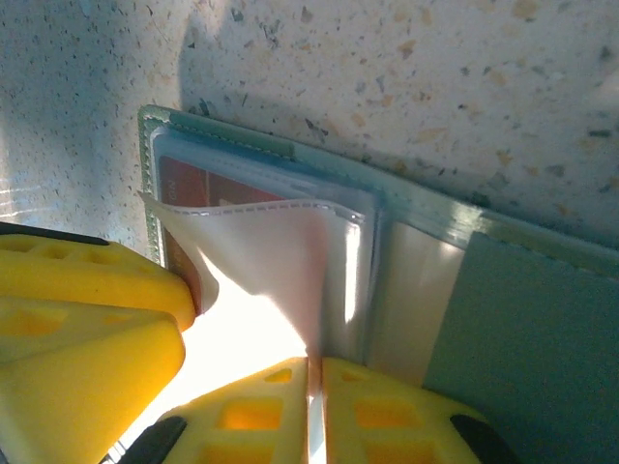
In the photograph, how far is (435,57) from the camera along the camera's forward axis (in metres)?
0.06

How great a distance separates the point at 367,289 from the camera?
77 mm

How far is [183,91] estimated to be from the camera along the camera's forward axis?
0.11 meters

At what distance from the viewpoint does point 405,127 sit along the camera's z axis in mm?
69

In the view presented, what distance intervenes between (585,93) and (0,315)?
0.11 metres

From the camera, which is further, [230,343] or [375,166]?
[230,343]

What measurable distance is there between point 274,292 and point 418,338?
3.6 cm

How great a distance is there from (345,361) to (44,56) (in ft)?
0.61

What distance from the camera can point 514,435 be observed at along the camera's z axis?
0.07m

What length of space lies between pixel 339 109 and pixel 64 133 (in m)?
0.16

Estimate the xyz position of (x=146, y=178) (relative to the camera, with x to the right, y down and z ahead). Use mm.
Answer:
(-55, -19, 127)

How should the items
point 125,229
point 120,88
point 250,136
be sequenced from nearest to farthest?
point 250,136 → point 120,88 → point 125,229

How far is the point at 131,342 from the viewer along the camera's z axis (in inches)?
3.27

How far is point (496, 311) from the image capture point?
0.06m

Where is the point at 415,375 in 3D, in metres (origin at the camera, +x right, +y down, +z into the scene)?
(0.021, 0.028, 0.075)

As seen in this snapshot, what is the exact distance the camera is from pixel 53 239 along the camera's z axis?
0.388ft

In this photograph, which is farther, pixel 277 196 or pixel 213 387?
pixel 213 387

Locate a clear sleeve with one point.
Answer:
(281, 251)
